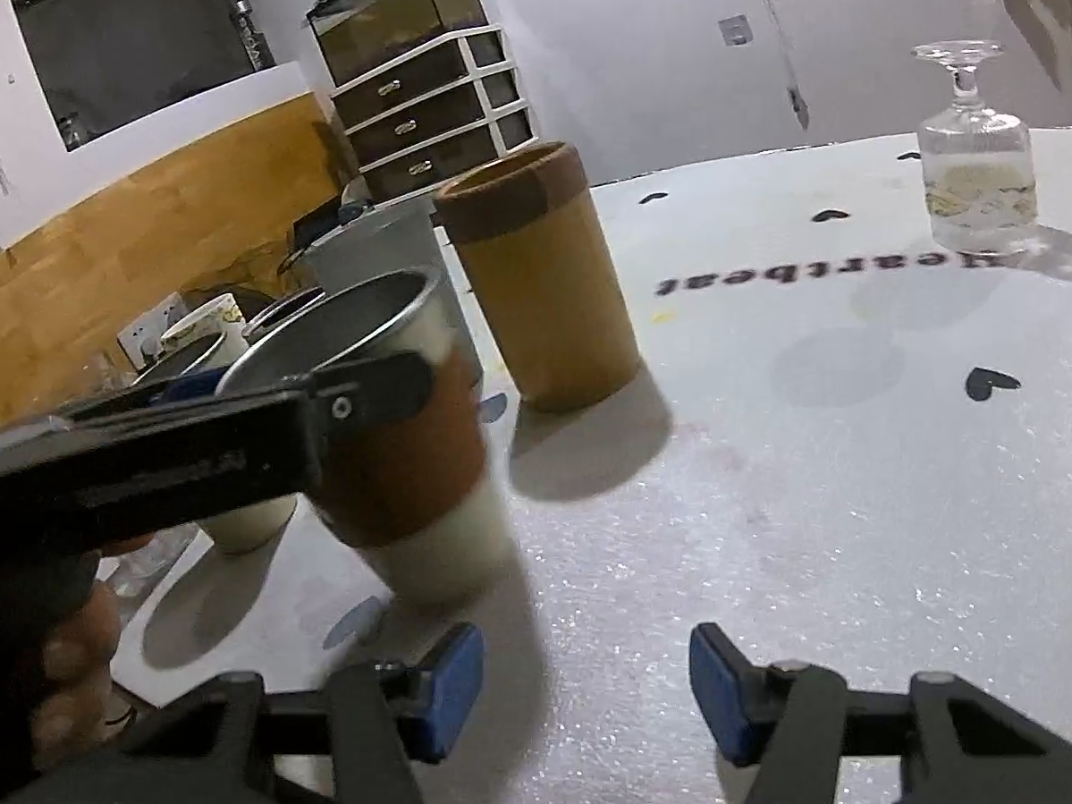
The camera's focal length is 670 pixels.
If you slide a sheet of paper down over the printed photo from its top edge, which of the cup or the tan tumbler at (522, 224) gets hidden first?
The tan tumbler.

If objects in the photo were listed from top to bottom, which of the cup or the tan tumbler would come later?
The cup.

